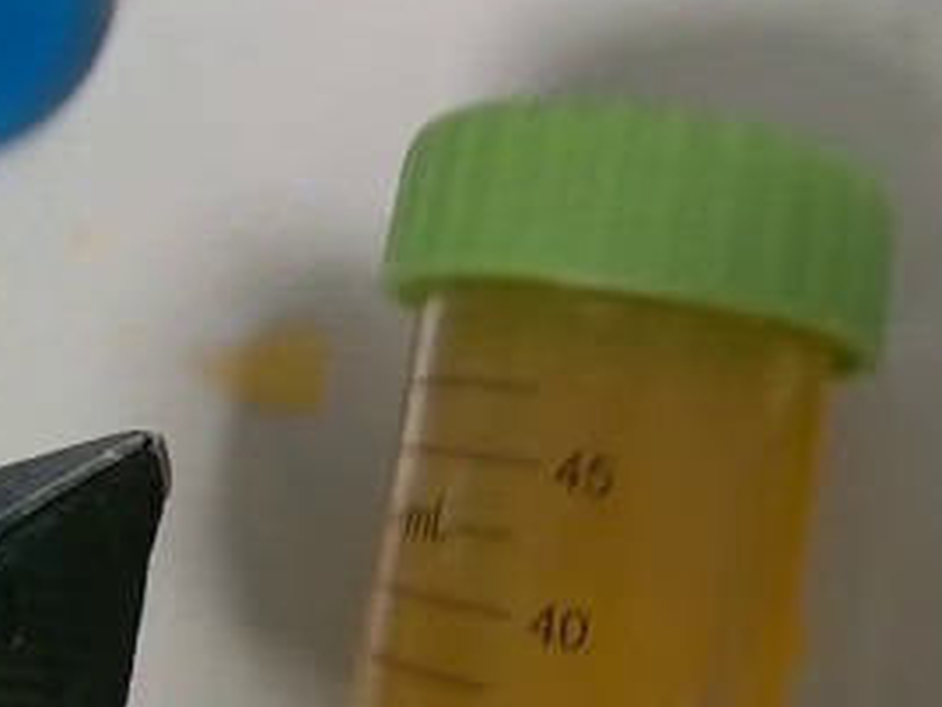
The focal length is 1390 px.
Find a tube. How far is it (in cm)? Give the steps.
Pixel: (590, 663)
Endpoints: (365, 632), (789, 685)
Size in pixels = sqrt((789 - 365)**2 + (685 - 632)**2) = 427 px
Physical size ~ 2.9 cm
Distance = focal length * physical size / size in pixels = 1390 * 2.9 / 427 = 9.4 cm
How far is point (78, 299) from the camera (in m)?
0.128
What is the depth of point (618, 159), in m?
0.089
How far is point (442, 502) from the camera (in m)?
0.092
